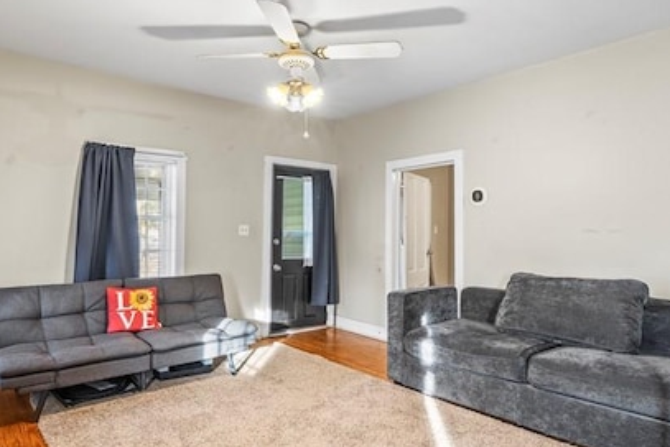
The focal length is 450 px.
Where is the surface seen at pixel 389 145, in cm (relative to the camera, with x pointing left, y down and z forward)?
(-62, -88, 528)

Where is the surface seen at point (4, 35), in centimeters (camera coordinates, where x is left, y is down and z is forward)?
(245, -138, 339)

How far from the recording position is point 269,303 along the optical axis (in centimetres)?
524

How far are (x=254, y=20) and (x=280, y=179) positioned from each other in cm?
244

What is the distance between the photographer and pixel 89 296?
367cm

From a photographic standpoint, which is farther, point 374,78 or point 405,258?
point 405,258

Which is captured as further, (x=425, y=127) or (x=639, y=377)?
(x=425, y=127)

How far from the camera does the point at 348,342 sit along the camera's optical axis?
16.5ft

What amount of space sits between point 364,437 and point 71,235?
10.0 feet

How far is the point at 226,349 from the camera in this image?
362 cm

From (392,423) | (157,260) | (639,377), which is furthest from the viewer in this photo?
(157,260)

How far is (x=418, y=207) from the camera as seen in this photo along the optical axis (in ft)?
19.3

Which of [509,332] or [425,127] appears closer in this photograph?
[509,332]

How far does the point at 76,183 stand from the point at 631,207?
14.8 feet

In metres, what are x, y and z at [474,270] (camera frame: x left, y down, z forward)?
(-1.34, 0.46, 4.36)

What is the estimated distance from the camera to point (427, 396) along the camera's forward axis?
3335 millimetres

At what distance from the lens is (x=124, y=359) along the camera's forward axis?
312 centimetres

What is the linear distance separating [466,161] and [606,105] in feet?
4.10

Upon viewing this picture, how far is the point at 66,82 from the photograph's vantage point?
399cm

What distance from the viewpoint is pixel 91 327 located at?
3.55m

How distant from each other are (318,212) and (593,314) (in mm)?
3337

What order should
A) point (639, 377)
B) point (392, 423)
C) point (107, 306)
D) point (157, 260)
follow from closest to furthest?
point (639, 377) < point (392, 423) < point (107, 306) < point (157, 260)

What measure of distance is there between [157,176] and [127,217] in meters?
0.65
